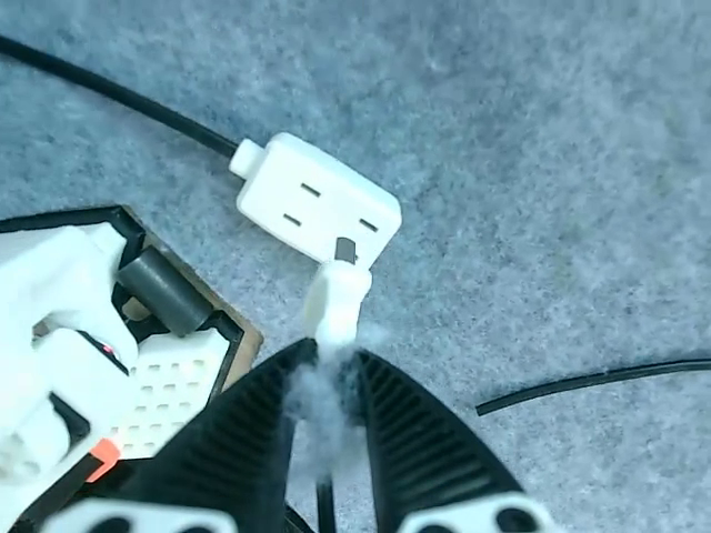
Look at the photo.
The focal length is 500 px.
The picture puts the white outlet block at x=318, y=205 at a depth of 16.0 centimeters.
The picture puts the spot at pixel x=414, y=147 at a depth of 16.8 centimeters.
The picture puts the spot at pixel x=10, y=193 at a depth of 17.2 centimeters.
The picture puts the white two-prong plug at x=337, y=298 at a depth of 12.5 centimeters.
